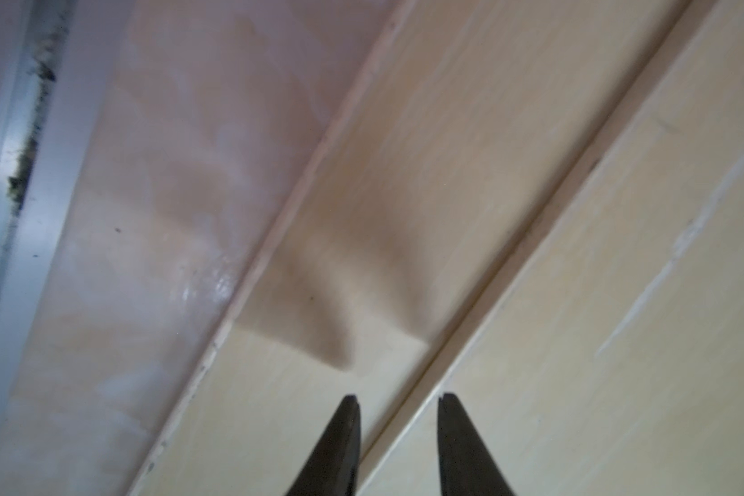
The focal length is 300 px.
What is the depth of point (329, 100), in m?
0.087
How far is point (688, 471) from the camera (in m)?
0.181
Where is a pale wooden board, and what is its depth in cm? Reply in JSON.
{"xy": [511, 63], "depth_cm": 8.9}
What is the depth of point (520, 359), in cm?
12.6
